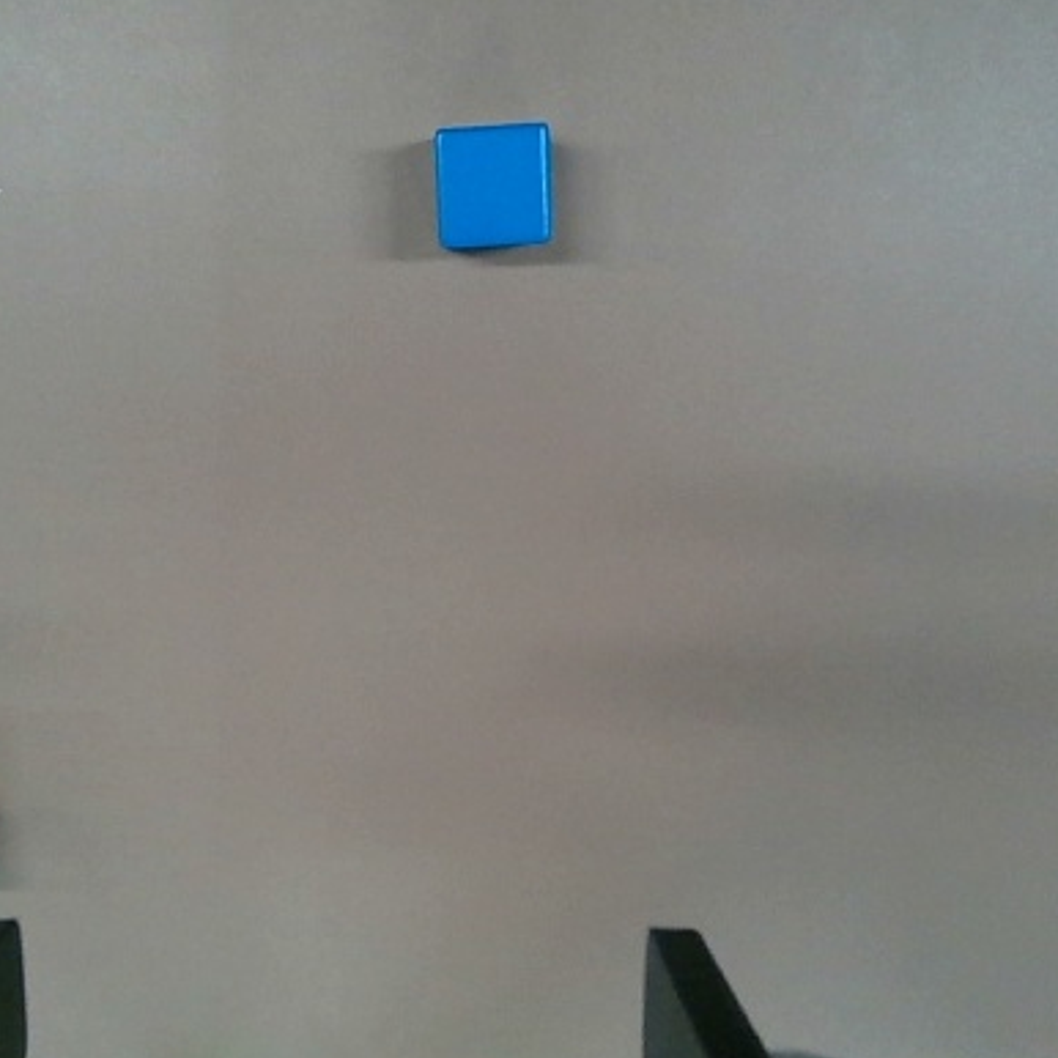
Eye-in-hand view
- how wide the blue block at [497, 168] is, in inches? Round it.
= 2
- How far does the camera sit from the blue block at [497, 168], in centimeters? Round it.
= 46
